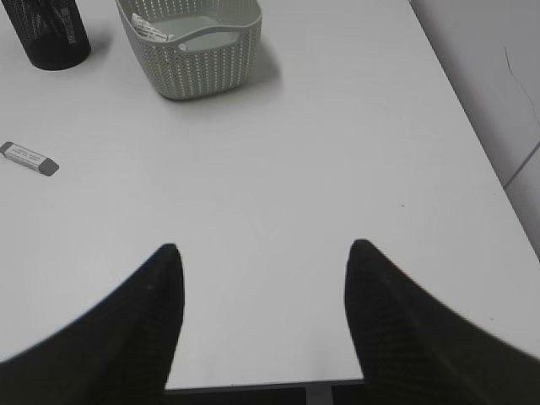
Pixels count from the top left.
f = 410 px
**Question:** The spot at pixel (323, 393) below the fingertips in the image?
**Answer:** Yes.

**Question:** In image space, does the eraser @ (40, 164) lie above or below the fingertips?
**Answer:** Above.

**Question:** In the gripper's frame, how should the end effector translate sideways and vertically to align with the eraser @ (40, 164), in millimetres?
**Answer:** 223 mm to the left, then 79 mm down.

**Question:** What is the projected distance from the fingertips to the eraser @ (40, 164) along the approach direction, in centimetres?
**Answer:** Approx. 29.7 cm.

